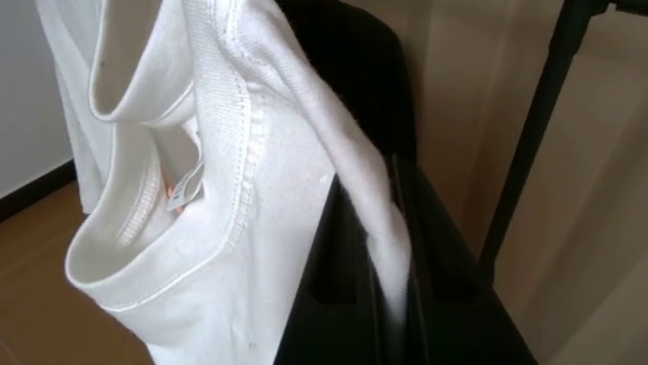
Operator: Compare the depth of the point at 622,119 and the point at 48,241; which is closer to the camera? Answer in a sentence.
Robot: Of the point at 48,241 and the point at 622,119, the one nearer the lens is the point at 622,119.
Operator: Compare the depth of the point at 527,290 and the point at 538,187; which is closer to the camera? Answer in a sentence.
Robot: Of the point at 538,187 and the point at 527,290, the one nearer the lens is the point at 538,187.
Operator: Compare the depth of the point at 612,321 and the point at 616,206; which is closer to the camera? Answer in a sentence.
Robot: Of the point at 616,206 and the point at 612,321, the one nearer the lens is the point at 616,206.
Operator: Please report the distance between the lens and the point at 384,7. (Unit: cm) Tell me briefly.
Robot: The point at 384,7 sits 73.0 cm from the camera.
